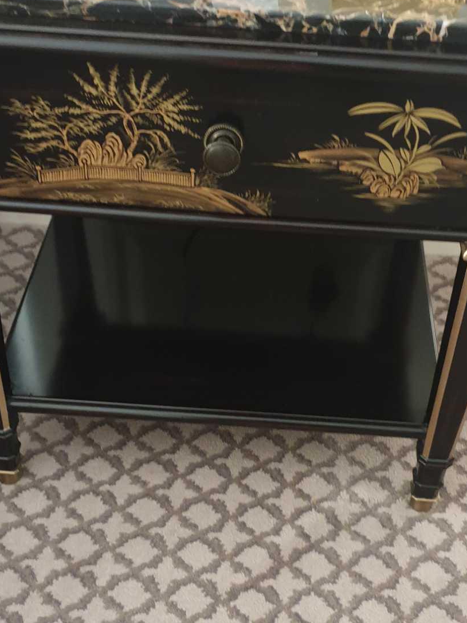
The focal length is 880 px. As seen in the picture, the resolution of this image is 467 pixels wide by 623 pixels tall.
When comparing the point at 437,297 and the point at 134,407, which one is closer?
the point at 134,407

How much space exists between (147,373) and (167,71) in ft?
1.33

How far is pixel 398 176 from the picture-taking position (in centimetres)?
79

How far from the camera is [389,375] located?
3.42 ft

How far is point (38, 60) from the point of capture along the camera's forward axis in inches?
29.2

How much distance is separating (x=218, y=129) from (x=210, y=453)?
0.49 meters

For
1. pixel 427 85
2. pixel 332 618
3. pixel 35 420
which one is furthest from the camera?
pixel 35 420

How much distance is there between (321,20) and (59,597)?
2.14ft

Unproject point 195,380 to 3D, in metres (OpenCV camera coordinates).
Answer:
(-0.04, 0.08, 1.03)

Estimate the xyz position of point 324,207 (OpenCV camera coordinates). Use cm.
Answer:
(8, -9, 81)

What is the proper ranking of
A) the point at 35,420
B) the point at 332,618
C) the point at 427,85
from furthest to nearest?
1. the point at 35,420
2. the point at 332,618
3. the point at 427,85

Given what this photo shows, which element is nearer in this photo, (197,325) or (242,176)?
(242,176)

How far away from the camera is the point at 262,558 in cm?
101

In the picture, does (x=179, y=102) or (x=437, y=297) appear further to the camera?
(x=437, y=297)

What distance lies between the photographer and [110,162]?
795mm

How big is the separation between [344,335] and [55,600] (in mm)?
460

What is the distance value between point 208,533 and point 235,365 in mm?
203

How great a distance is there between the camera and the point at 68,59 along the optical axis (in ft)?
2.43

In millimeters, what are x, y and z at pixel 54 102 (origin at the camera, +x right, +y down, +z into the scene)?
(-151, -175, 765)

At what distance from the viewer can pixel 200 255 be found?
1.17 metres

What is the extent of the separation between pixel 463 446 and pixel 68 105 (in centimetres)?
68

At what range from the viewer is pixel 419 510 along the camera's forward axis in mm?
1062

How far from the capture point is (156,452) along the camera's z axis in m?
1.12
